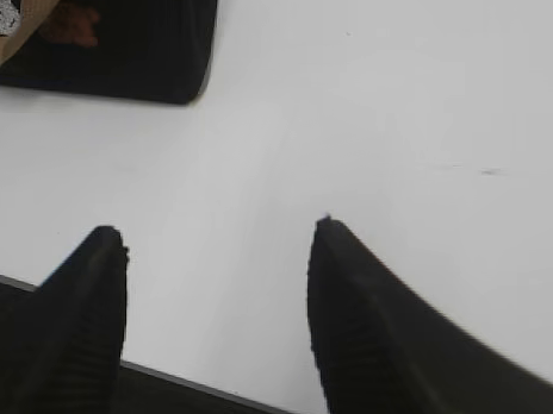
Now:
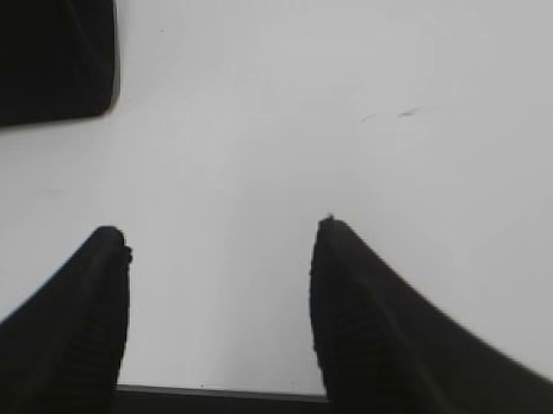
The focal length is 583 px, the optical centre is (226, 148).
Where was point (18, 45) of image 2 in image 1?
[130, 21]
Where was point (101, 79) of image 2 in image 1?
[196, 70]
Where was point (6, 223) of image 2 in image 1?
[77, 186]
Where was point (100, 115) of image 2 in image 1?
[184, 105]
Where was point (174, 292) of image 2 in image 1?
[224, 291]
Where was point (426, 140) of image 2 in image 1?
[501, 202]
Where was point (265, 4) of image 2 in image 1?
[363, 31]
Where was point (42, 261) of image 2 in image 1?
hidden
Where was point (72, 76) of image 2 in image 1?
[170, 61]
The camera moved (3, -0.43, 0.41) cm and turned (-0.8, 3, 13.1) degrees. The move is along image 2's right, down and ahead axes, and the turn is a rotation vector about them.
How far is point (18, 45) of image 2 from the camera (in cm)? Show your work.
Match in image 1: (130, 21)
Lens distortion: small
Without the rotation = (130, 21) rotated by (0.8, -3, -13.1) degrees = (71, 40)
Disparity in x = 71 - 18 = 53 px
Pixels from centre = 71 - 226 = -155 px
Depth = (focal length × move right - pixels from centre × move ahead) / disparity = (583 × 3 - (-155) × 0.41) / 53 = (1749 - (-63.55)) / 53 = 1812.55 / 53 = 34.2 cm
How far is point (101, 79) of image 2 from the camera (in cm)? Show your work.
Match in image 1: (196, 70)
Lens distortion: small
Without the rotation = (196, 70) rotated by (0.8, -3, -13.1) degrees = (147, 74)
Disparity in x = 147 - 101 = 46 px
Pixels from centre = 147 - 226 = -79 px
Depth = (focal length × move right - pixels from centre × move ahead) / disparity = (583 × 3 - (-79) × 0.41) / 46 = (1749 - (-32.39)) / 46 = 1781.39 / 46 = 38.7 cm
